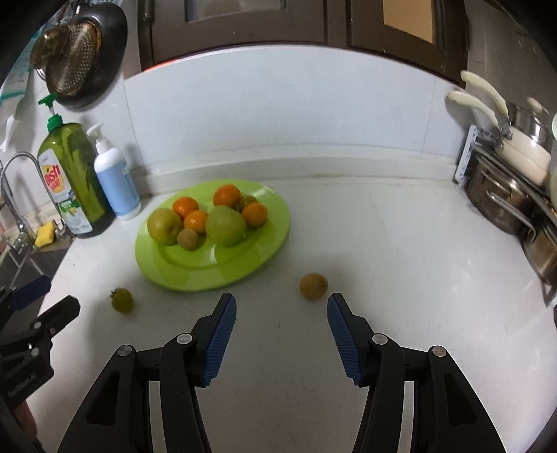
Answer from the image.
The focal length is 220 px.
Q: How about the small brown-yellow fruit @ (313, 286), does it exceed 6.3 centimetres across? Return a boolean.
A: false
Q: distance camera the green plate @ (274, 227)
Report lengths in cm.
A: 27.1 centimetres
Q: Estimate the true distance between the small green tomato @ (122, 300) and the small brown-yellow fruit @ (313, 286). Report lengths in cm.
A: 21.3 centimetres
